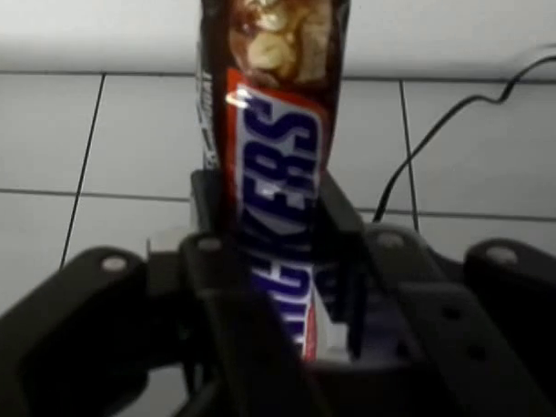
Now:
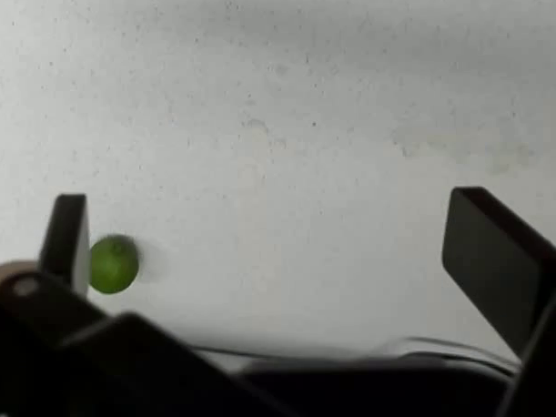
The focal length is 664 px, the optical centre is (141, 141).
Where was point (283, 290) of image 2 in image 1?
[413, 16]
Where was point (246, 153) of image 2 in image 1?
out of view
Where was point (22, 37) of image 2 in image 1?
out of view
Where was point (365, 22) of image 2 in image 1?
out of view
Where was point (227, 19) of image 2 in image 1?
out of view
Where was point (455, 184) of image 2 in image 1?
out of view
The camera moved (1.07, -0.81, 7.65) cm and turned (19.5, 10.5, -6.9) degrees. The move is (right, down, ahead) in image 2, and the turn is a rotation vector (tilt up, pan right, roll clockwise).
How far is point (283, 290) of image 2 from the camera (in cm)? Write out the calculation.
Same point in image 1: (413, 16)
Lens distortion: small
Corrected for the turn = (413, 16) rotated by (-19.5, -10.5, 6.9) degrees = (278, 270)
Disparity in y = 270 - 290 = -20 px
Pixels from centre = 270 - 141 = 129 px
Depth = (focal length * move down - pixels from centre * move ahead) / disparity = (664 * (-0.81) - 129 * 7.65) / (-20) = (-537.84 - 986.85) / (-20) = -1524.69 / (-20) = 76.2 cm
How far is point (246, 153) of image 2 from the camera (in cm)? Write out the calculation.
Same point in image 1: out of view, so can't triangulate
Depth: about 65.4 cm
